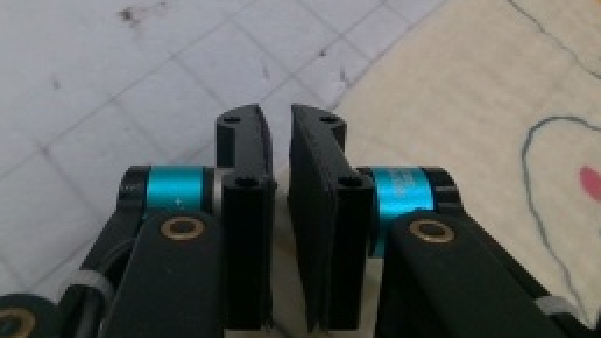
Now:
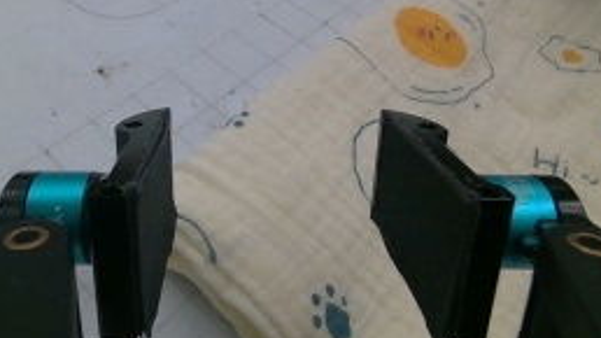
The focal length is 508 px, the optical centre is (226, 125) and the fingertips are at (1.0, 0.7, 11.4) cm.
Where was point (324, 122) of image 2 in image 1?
[472, 124]
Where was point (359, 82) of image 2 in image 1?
[520, 54]
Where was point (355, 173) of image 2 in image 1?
[532, 213]
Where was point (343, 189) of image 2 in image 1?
[517, 243]
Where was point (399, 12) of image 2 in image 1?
out of view
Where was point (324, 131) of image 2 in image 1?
[473, 140]
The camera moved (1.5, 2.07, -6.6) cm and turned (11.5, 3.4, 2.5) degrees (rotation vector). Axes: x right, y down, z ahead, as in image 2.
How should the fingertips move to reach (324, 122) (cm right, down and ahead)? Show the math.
Same point in image 1: (472, 124)
Lens distortion: small
Corrected for the turn = (472, 124) rotated by (-11.5, -3.4, -2.5) degrees = (442, 216)
Shift in x = 442 - 324 = 118 px
Pixels from centre = 442 - 226 = 216 px
Depth = (focal length · move right - pixels from centre · move ahead) / shift = (508 · 1.5 - 216 · (-6.6)) / 118 = (762 - (-1425.6)) / 118 = 2187.6 / 118 = 18.5 cm
Right of the camera = (x - centre x) · depth / focal length = (324 - 226) · 18.5 / 508 = 3.6 cm
Down from the camera = (y - centre y) · depth / focal length = (122 - 125) · 18.5 / 508 = -0.1 cm
Offset = (right, down, depth) - fingertips = (3.6, -0.1, 18.5) - (1.0, 0.7, 11.4) = (2.6, -0.8, 7.1) cm
Would the fingertips close on that exact spot? no
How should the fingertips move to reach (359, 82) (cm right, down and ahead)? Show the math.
Same point in image 1: (520, 54)
Lens distortion: small
Corrected for the turn = (520, 54) rotated by (-11.5, -3.4, -2.5) degrees = (477, 145)
Shift in x = 477 - 359 = 118 px
Pixels from centre = 477 - 226 = 251 px
Depth = (focal length · move right - pixels from centre · move ahead) / shift = (508 · 1.5 - 251 · (-6.6)) / 118 = (762 - (-1656.6)) / 118 = 2418.6 / 118 = 20.5 cm
Right of the camera = (x - centre x) · depth / focal length = (359 - 226) · 20.5 / 508 = 5.4 cm
Down from the camera = (y - centre y) · depth / focal length = (82 - 125) · 20.5 / 508 = -1.7 cm
Offset = (right, down, depth) - fingertips = (5.4, -1.7, 20.5) - (1.0, 0.7, 11.4) = (4.4, -2.4, 9.1) cm
Would the fingertips close on that exact spot? no
